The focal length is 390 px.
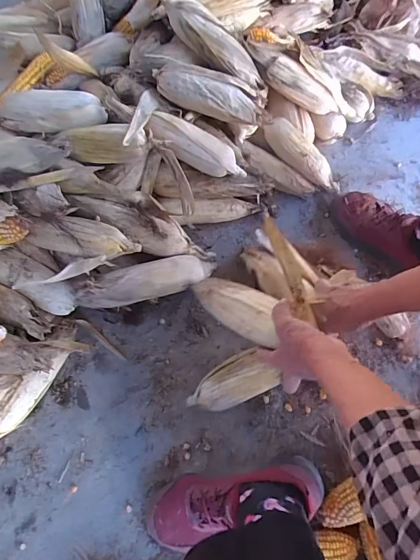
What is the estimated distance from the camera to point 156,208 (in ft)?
2.25

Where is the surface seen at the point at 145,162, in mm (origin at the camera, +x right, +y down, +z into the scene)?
(-110, -201, 658)

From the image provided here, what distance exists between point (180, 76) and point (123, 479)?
2.175ft

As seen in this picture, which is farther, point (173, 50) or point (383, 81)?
point (383, 81)

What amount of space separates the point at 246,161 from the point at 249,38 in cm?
21.5

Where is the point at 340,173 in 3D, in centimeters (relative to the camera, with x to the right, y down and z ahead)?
(26.8, -22.1, 81.7)

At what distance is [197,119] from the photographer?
708 mm

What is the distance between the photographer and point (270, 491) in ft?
1.73

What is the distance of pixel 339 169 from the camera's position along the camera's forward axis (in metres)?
0.82

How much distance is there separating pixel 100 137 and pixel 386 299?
475 mm

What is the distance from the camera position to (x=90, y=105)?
626 mm

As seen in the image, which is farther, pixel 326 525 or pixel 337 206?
pixel 337 206

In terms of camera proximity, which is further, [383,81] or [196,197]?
[383,81]

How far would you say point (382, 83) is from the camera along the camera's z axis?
0.87 m

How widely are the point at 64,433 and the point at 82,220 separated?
0.35 m

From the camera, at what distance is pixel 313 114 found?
788 mm

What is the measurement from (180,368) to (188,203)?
0.933 feet

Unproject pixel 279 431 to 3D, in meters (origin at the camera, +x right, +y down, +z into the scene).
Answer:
(0.111, 0.243, 0.646)

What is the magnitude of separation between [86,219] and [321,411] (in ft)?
1.62

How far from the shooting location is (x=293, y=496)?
20.46 inches

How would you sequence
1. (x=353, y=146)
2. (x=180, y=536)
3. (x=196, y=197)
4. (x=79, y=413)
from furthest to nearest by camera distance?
(x=353, y=146), (x=196, y=197), (x=79, y=413), (x=180, y=536)

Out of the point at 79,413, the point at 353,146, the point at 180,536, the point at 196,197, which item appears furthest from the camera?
the point at 353,146

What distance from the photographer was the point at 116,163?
2.083 ft
